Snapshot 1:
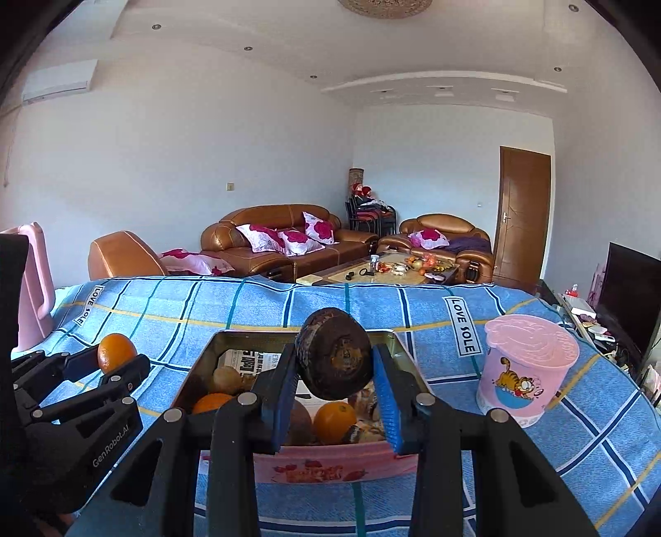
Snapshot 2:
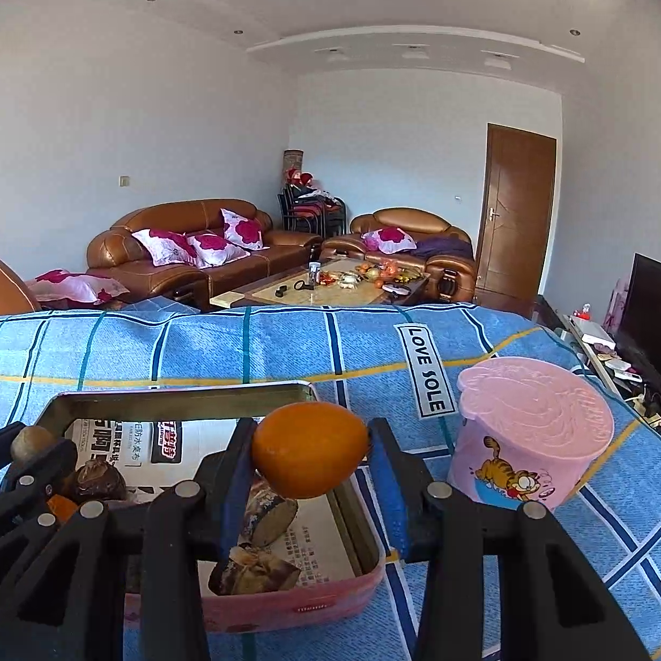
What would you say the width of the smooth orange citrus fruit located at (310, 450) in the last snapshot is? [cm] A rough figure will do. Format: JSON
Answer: {"estimate_cm": 4}
